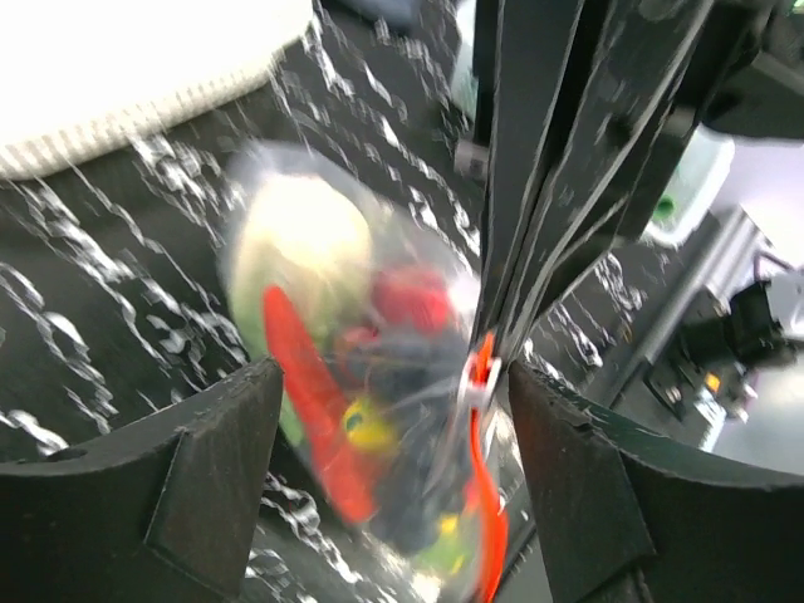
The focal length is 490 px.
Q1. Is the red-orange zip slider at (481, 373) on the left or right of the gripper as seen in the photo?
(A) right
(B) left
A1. (A)

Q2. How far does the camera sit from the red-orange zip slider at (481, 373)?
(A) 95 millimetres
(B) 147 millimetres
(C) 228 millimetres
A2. (B)

